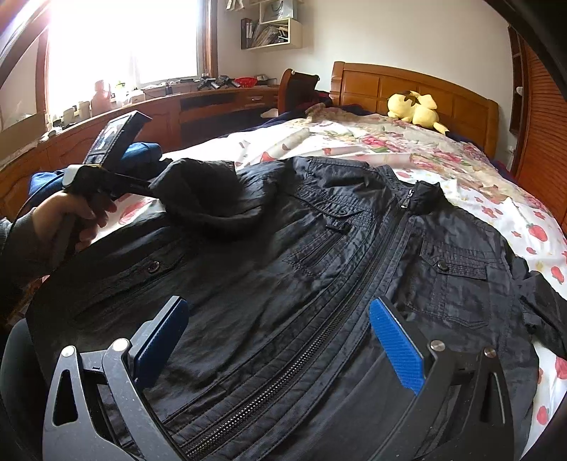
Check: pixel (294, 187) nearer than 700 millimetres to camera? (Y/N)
Y
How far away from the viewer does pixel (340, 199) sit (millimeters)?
about 339 millimetres
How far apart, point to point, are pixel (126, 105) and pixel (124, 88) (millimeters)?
about 202 millimetres
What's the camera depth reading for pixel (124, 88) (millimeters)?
about 828 millimetres
